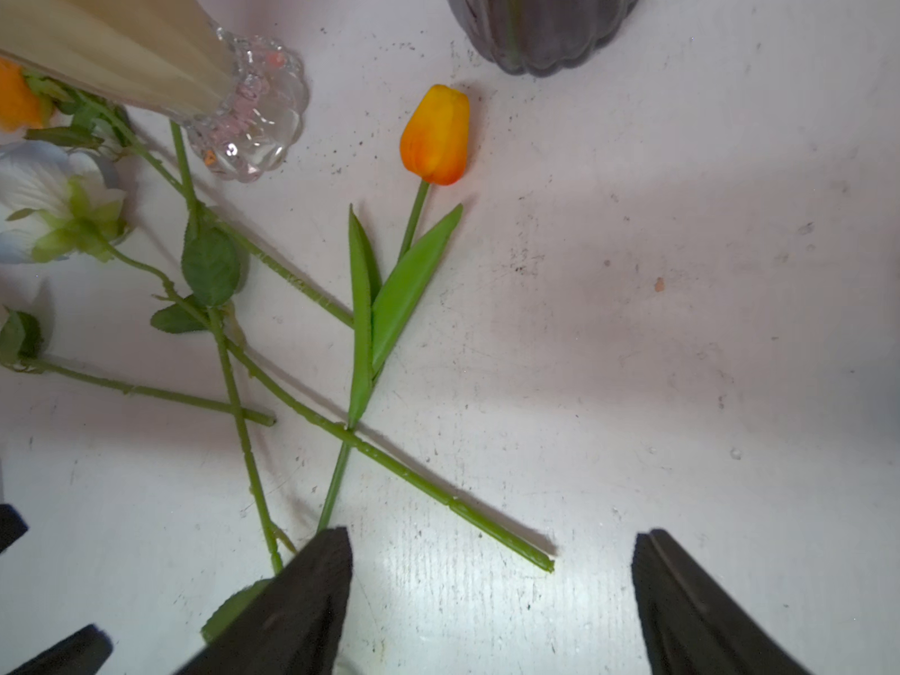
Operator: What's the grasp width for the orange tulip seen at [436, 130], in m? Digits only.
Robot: 0.03
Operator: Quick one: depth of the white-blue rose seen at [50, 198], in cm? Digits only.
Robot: 25
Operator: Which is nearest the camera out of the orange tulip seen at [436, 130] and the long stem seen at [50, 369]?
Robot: orange tulip
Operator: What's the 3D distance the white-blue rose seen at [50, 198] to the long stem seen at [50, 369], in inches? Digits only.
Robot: 5
